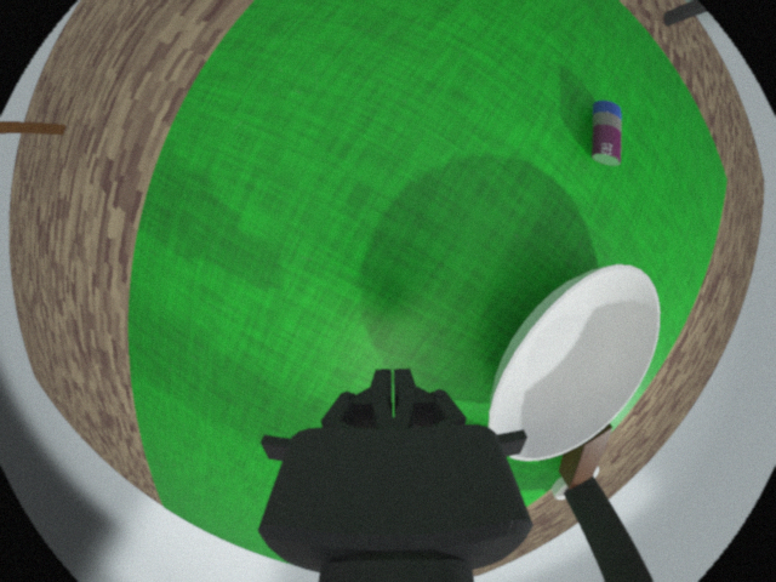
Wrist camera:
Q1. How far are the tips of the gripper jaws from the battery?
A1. 24.1 centimeters.

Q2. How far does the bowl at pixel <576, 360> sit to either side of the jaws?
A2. 18.0 centimeters to the right.

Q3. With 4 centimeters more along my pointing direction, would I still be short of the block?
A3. No.

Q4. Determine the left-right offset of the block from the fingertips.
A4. 23.5 centimeters to the right.

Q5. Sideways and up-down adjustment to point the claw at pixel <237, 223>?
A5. 11.1 centimeters to the left; 9.2 centimeters up.

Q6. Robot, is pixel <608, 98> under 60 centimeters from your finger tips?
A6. Yes.

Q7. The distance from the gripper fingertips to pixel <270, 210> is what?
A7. 13.7 centimeters.

